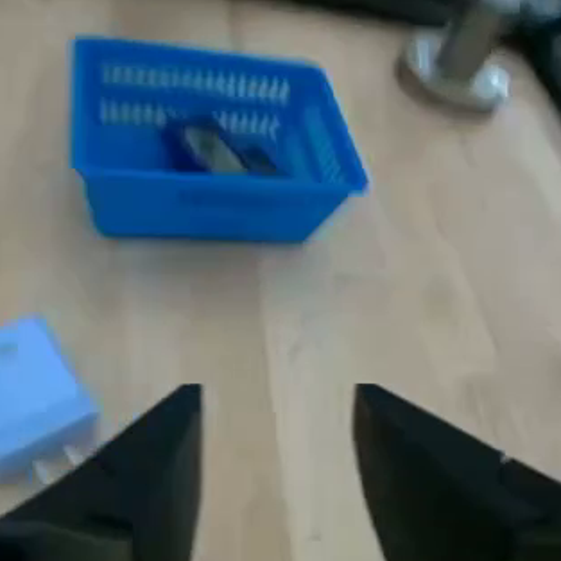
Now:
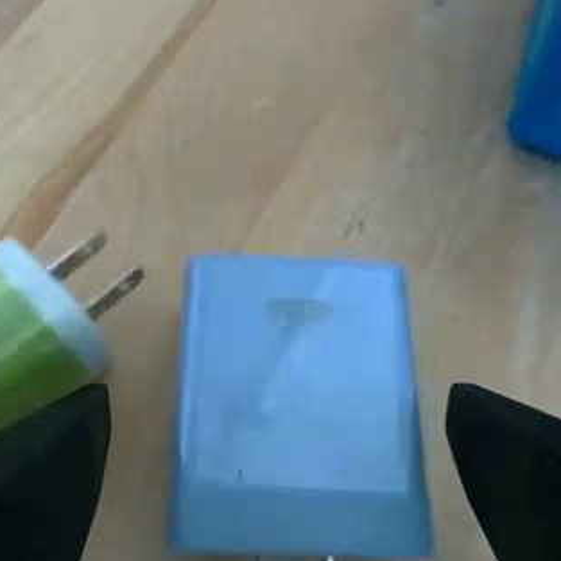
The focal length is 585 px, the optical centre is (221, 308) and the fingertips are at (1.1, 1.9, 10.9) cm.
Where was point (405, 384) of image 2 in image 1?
[65, 363]
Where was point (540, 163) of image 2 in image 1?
[123, 240]
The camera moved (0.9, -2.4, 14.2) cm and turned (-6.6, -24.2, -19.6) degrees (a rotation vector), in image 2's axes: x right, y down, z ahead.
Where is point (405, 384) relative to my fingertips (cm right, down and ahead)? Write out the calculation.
Match in image 1: (65, 363)
Lens distortion: small
Corrected for the turn = (65, 363) rotated by (6.6, 24.2, 19.6) degrees = (314, 283)
Shift in y = 283 - 384 = -101 px
Pixels from centre = 283 - 308 = -25 px
Depth = (focal length * move down - pixels from centre * move ahead) / shift = (585 * (-2.4) - (-25) * 14.2) / (-101) = (-1404 - (-355)) / (-101) = -1049 / (-101) = 10.4 cm
Right of the camera = (x - centre x) * depth / focal length = (405 - 221) * 10.4 / 585 = 3.3 cm
Down from the camera = (y - centre y) * depth / focal length = (384 - 308) * 10.4 / 585 = 1.4 cm
From the fingertips = (right, down, depth) - fingertips = (3.3, 1.4, 10.4) - (1.1, 1.9, 10.9) = (2.2, -0.5, -0.5) cm
Is that point where the fingertips would close? maybe
